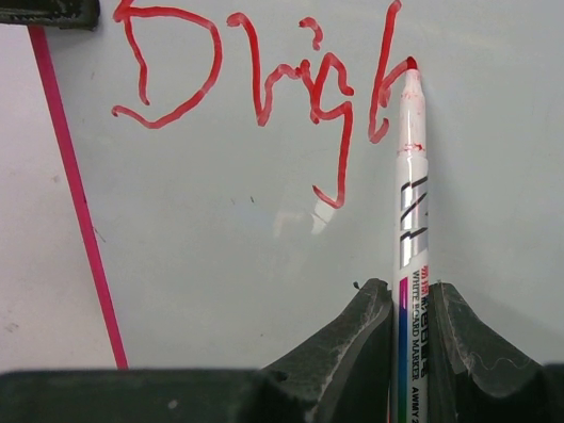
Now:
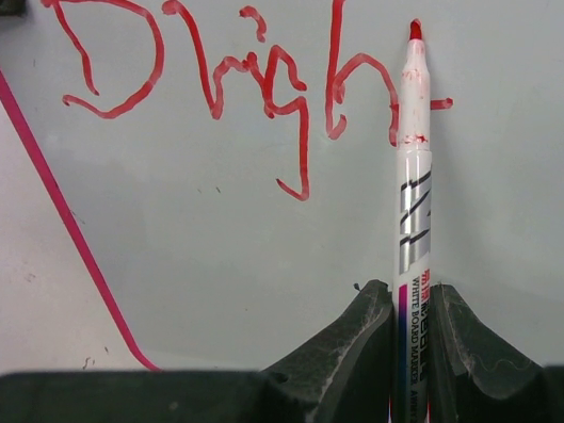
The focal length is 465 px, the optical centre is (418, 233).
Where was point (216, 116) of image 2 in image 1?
[262, 123]
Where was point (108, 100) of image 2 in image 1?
[157, 110]
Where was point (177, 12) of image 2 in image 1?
[241, 24]
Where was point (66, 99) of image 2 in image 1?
[116, 110]
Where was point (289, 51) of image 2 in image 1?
[341, 58]
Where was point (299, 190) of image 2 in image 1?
[334, 196]
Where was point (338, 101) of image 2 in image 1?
[382, 105]
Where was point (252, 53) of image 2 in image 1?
[305, 61]
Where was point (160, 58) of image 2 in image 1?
[216, 67]
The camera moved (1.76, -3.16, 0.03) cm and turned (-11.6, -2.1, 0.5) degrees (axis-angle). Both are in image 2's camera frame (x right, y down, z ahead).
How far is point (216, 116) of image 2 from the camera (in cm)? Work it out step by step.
Match in image 1: (262, 123)
Lens distortion: small
Corrected for the turn = (262, 123) rotated by (11.6, 2.1, -0.5) degrees = (269, 21)
Disparity in y = 21 - 116 = -95 px
Pixels from centre = 21 - 233 = -212 px
Depth = (focal length * move down - pixels from centre * move ahead) / disparity = (465 * (-3.16) - (-212) * 0.03) / (-95) = (-1469.4 - (-6.36)) / (-95) = -1463.04 / (-95) = 15.4 cm
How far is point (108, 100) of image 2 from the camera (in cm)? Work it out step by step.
Match in image 1: (157, 110)
Lens distortion: small
Corrected for the turn = (157, 110) rotated by (11.6, 2.1, -0.5) degrees = (158, 8)
Disparity in y = 8 - 100 = -92 px
Pixels from centre = 8 - 233 = -225 px
Depth = (focal length * move down - pixels from centre * move ahead) / disparity = (465 * (-3.16) - (-225) * 0.03) / (-92) = (-1469.4 - (-6.75)) / (-92) = -1462.65 / (-92) = 15.9 cm
